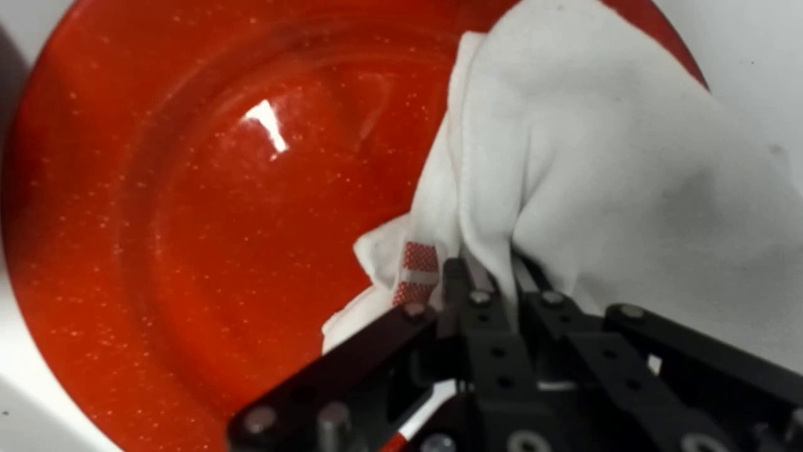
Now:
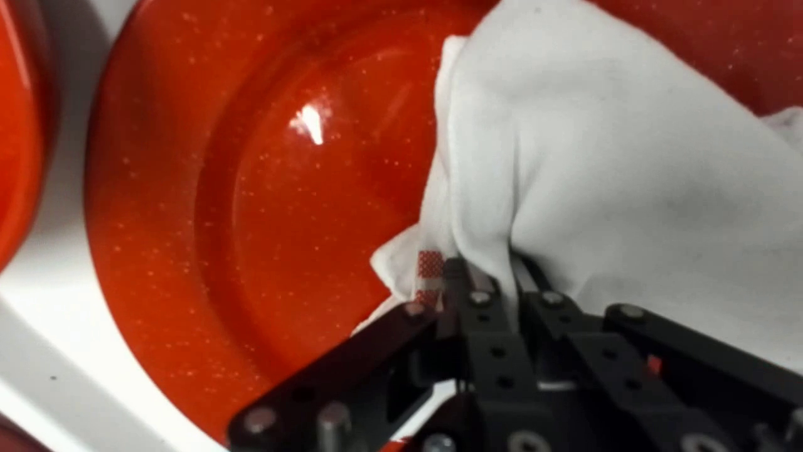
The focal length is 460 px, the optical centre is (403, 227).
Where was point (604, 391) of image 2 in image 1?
on the gripper
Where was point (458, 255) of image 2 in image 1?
moved
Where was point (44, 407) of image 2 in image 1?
out of view
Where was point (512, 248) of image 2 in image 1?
moved
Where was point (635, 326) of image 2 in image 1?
on the gripper
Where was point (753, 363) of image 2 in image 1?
on the gripper
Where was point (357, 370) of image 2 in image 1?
on the gripper
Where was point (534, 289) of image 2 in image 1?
on the gripper
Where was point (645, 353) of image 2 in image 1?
on the gripper
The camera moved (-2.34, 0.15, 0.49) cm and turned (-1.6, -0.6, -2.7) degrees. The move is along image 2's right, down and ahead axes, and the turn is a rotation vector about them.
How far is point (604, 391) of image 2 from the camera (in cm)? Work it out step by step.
Match in image 1: it moves with the camera, so can't triangulate
Depth ~ 9.1 cm
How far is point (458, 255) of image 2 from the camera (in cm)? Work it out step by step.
Match in image 1: it moved, so can't triangulate
Depth ~ 16.0 cm
